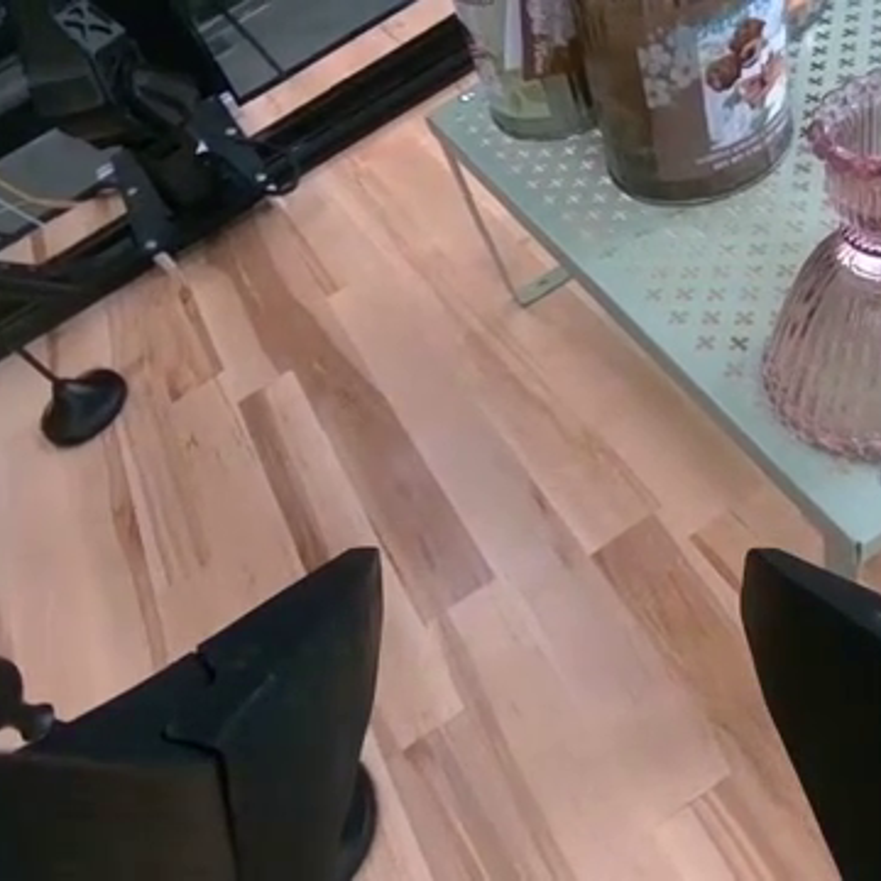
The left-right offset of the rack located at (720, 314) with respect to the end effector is 0.065 m right.
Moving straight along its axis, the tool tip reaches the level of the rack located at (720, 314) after 0.177 m.
